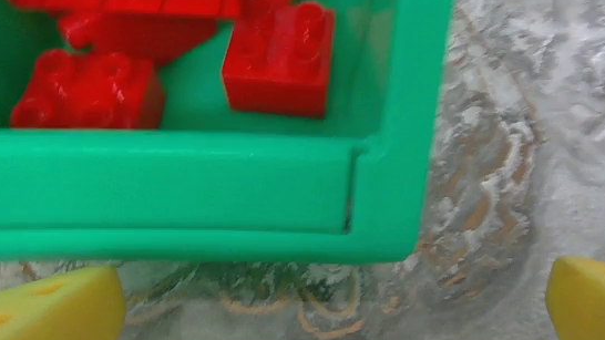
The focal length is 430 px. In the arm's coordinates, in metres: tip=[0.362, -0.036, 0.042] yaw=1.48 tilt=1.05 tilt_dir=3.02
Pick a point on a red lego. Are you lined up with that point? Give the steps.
Red lego: at (111, 91)
Spot straight below the gripper: (331, 307)
Error right in the picture ≈ -0.061 m
Error up in the picture ≈ 0.051 m
Picture right, in the arm's axes = (cos(yaw), sin(yaw)) = (cos(1.48), sin(1.48)) = (0.091, 0.996)
Picture up, in the arm's axes = (-sin(yaw), cos(yaw)) = (-0.996, 0.091)
Move = error right × picture right + error up × picture up = -0.061 × (0.091, 0.996) + 0.051 × (-0.996, 0.091) = (-0.056, -0.056) m
Target = tip + move = (0.362, -0.036) + (-0.056, -0.056) = (0.306, -0.092) m
Distance to move = √((-0.056)² + (-0.056)²) = 0.079 m
Lined up (within 0.02 m)? 0.079 ≥ 0.02, so no
